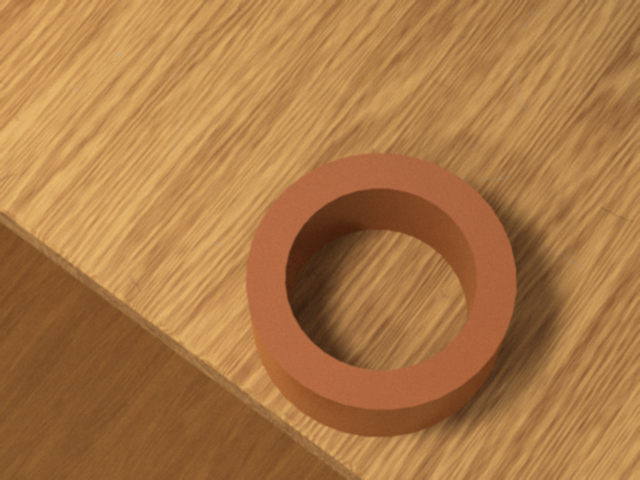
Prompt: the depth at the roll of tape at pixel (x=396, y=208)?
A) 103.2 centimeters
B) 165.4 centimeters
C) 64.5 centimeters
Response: C) 64.5 centimeters

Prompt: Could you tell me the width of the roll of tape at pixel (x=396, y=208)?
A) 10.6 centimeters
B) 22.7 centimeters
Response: A) 10.6 centimeters

